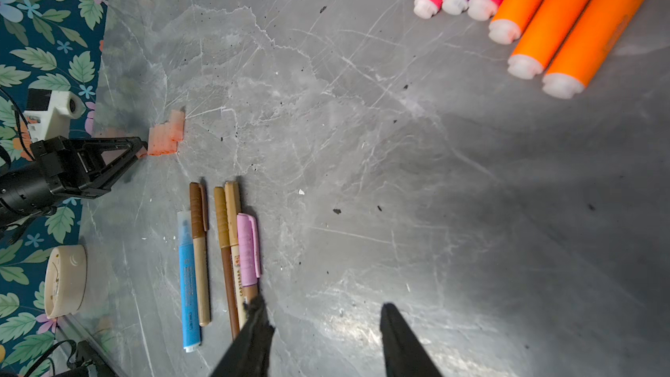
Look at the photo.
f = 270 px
[request] What's the straight-line gap from fingertip to the blue pen at <187, 276>?
A. 23.9 cm
B. 34.2 cm
[reply] A
